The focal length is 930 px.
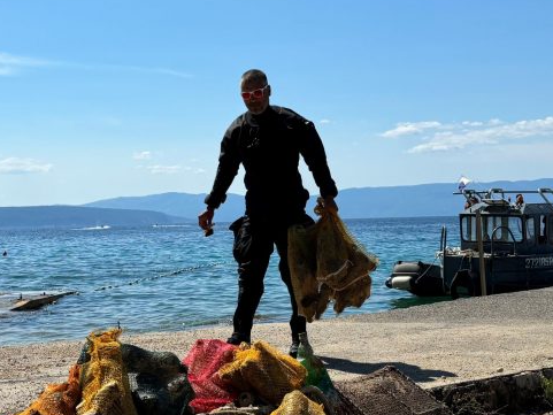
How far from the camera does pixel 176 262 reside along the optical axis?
48.8 metres

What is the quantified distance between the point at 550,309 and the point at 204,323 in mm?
7204

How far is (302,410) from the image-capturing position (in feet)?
13.6

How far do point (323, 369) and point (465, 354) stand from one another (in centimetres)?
271

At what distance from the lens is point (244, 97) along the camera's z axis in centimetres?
662

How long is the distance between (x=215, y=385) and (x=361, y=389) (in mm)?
942

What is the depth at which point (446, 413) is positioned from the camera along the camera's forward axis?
5315mm

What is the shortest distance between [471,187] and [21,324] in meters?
13.2

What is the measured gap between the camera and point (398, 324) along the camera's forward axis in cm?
949

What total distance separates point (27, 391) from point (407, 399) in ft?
8.14

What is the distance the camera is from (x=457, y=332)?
8.72 m

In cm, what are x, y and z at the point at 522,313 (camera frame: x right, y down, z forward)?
(276, 119, 1042)

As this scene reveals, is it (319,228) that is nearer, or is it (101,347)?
(101,347)

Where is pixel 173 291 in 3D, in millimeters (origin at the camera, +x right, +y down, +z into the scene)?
(-2917, 2383, 26230)

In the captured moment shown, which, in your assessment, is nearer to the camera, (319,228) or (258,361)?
(258,361)

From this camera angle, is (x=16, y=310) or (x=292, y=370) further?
(x=16, y=310)

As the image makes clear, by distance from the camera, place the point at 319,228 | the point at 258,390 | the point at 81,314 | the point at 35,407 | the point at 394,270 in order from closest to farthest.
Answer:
1. the point at 35,407
2. the point at 258,390
3. the point at 319,228
4. the point at 81,314
5. the point at 394,270

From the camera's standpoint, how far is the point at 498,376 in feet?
20.5

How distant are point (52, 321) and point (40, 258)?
128ft

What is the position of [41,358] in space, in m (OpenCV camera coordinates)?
(-2.02, 1.30, 7.99)

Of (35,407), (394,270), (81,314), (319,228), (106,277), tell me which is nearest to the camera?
(35,407)

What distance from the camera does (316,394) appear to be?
4633 mm

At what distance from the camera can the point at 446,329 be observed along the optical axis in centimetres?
903
